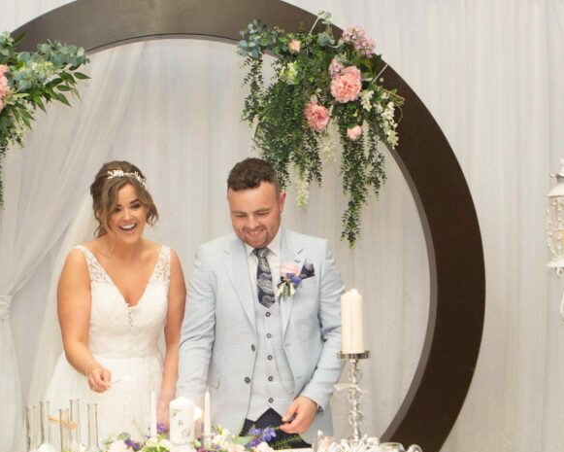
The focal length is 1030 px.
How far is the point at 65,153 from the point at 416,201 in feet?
4.91

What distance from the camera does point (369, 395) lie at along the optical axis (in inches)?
178

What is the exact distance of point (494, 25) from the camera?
15.5 feet

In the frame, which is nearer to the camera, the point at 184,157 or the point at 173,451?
the point at 173,451

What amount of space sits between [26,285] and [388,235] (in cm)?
162

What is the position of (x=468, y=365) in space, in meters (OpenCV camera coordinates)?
(0.76, 0.57, 4.24)

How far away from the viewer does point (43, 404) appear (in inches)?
108

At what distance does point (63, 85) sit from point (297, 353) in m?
1.38

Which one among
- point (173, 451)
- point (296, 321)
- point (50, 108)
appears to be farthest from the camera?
point (50, 108)

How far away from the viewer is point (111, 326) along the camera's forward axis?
3846 mm

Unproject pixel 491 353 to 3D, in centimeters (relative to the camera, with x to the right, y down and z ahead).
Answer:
(94, 58, 471)

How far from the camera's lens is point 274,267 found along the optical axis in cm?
357

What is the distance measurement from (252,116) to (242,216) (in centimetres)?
69

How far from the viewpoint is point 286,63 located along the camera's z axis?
4044mm

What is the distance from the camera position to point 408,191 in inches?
184

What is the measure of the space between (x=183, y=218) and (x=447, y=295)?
1185 millimetres

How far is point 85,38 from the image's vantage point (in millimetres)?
4020

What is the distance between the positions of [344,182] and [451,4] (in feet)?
3.55

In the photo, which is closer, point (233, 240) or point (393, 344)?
point (233, 240)

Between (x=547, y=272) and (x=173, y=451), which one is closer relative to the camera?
(x=173, y=451)

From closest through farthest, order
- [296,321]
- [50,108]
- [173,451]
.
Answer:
[173,451] < [296,321] < [50,108]

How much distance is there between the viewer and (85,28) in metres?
4.03

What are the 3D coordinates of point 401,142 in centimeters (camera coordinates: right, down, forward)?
(48, -33, 422)
